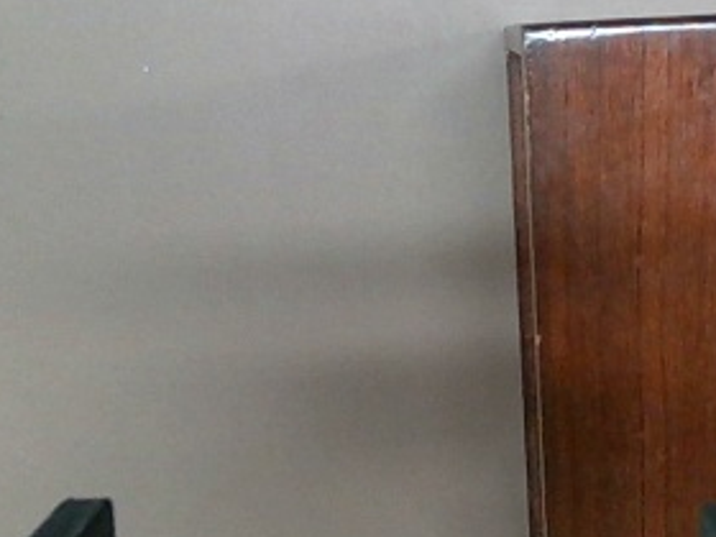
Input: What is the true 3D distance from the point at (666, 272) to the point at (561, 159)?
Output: Roughly 5.6 centimeters
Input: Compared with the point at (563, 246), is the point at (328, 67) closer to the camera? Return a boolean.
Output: False
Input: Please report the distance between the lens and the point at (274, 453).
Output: Roughly 60.8 centimeters
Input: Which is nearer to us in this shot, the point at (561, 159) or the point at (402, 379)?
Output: The point at (561, 159)
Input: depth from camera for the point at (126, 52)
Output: Roughly 56.1 centimeters
